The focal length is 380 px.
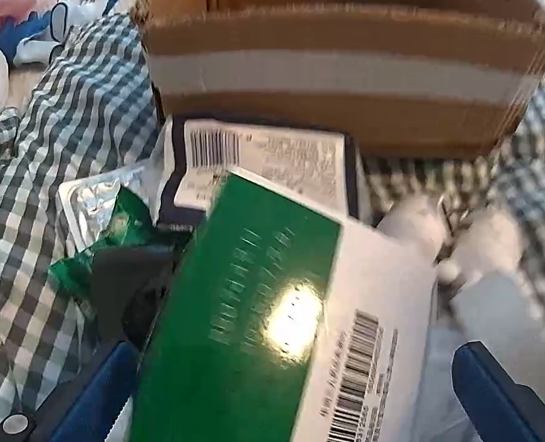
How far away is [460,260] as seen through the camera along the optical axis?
0.714ft

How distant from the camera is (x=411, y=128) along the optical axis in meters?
0.252

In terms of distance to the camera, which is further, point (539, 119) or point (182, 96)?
point (539, 119)

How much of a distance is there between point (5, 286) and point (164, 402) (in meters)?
0.147

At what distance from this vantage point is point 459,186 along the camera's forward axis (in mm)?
275

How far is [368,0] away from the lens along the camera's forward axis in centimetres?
37.5

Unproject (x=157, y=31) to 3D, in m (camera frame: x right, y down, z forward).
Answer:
(-0.060, -0.097, 0.173)

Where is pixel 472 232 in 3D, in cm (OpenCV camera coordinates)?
(13.4, 0.7, 23.2)

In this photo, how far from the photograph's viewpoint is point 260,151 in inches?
8.44

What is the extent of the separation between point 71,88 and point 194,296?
279 mm

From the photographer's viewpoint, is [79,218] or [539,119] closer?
[79,218]

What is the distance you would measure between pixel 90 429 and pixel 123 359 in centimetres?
2.4

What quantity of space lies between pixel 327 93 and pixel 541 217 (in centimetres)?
18.2

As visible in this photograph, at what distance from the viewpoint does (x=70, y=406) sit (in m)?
0.069

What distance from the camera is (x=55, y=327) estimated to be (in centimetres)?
18.5

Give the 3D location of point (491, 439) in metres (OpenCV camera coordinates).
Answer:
(0.053, 0.053, 0.071)

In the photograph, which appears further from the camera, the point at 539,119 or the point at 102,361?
the point at 539,119

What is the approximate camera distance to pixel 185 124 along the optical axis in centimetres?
21.8

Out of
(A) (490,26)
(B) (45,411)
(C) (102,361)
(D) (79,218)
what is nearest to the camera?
(B) (45,411)

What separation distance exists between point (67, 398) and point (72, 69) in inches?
13.17

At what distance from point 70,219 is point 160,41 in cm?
12.1

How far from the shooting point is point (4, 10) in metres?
0.424

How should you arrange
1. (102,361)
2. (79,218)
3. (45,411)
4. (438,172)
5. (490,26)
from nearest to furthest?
(45,411) → (102,361) → (490,26) → (79,218) → (438,172)
